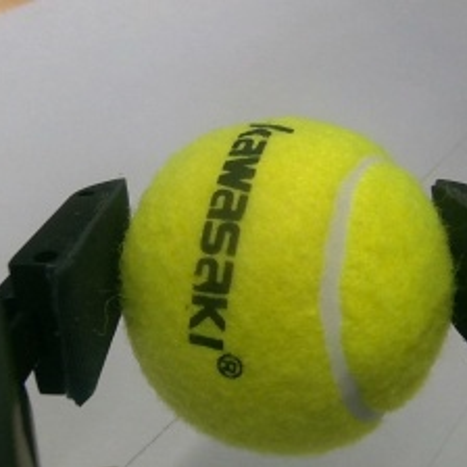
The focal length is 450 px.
Not the length, the width: how wide is the tennis ball near column 288, row 267?
2.6 in
